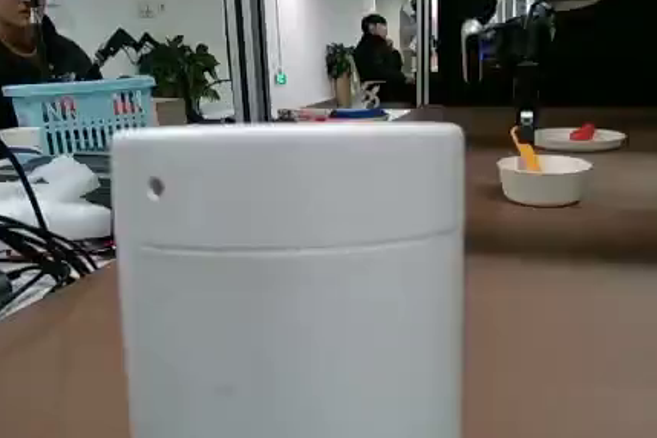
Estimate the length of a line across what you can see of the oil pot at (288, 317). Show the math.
Real size ≈ 5.6 cm
Opposite edges: (124, 357), (461, 357)
Size in the image = 461 - 124 = 337 px
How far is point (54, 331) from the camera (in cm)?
46.2
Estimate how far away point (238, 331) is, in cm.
8.4
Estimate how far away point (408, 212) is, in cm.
8.6
